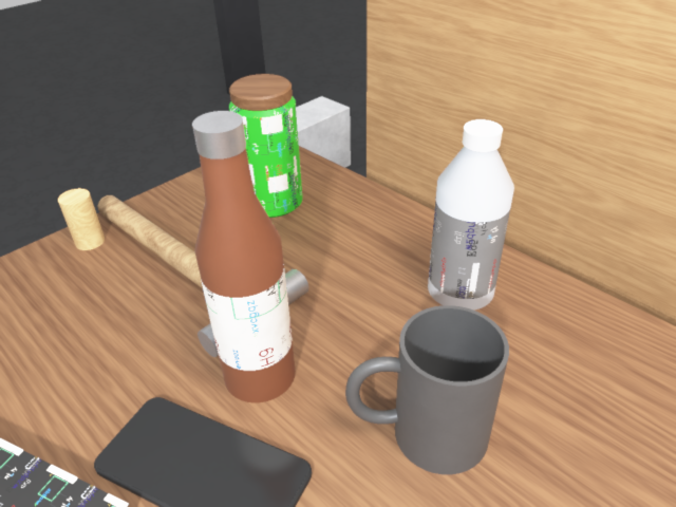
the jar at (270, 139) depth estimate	60.8cm
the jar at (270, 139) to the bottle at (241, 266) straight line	25.6cm
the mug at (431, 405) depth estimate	37.5cm
